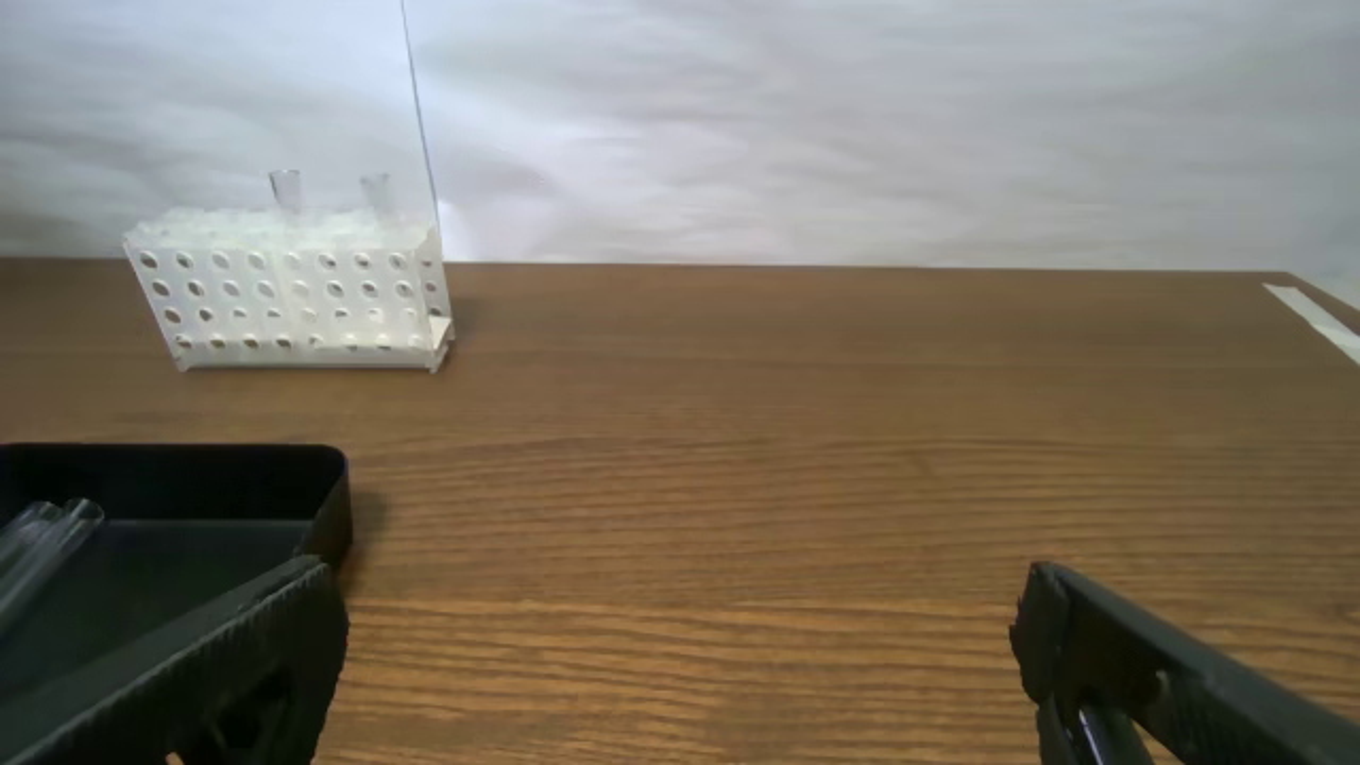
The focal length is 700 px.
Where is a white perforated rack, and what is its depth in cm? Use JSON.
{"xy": [281, 287], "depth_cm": 43.8}
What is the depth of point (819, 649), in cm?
28.9
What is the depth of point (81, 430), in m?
0.407
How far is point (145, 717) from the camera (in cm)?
6.4
